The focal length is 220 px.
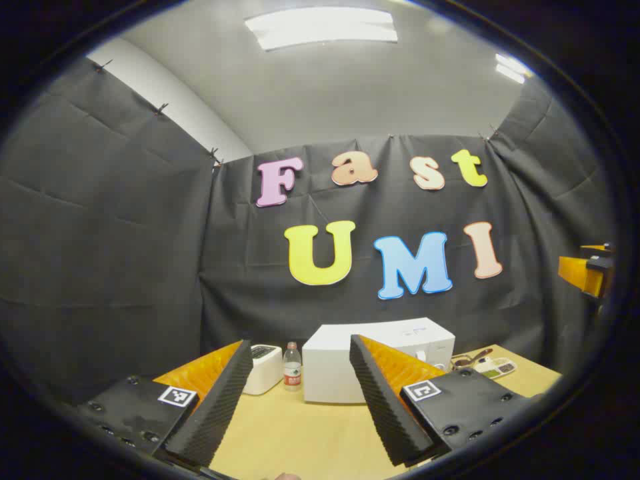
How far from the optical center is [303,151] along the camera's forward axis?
1.310m

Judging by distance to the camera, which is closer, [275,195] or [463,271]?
[463,271]

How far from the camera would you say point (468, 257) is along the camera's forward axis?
0.902m

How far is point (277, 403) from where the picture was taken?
52.6cm

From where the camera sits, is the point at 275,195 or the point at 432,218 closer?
the point at 432,218

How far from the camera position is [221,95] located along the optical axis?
1816 mm

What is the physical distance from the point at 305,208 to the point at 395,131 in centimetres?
221.7

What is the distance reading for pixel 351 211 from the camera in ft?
3.586

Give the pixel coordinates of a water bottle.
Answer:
(291, 366)

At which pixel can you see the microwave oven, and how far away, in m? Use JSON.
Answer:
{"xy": [333, 367], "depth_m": 0.519}

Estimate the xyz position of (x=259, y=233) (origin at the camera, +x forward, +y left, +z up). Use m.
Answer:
(1.139, 0.331, 0.044)

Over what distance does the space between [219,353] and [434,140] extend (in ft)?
5.252

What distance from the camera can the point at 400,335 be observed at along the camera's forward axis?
574 millimetres

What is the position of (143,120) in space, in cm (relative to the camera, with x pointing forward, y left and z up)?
(68.2, 94.1, 77.4)

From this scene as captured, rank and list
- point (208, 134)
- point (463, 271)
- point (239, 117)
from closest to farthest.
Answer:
point (463, 271) → point (208, 134) → point (239, 117)

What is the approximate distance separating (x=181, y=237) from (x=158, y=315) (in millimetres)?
489

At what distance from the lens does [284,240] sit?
1098mm

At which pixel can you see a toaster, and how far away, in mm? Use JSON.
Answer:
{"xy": [262, 369], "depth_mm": 601}

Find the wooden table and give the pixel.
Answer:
(296, 433)

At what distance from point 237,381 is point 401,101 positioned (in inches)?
113.80

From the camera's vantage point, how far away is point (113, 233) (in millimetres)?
557

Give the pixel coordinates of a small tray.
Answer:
(493, 367)
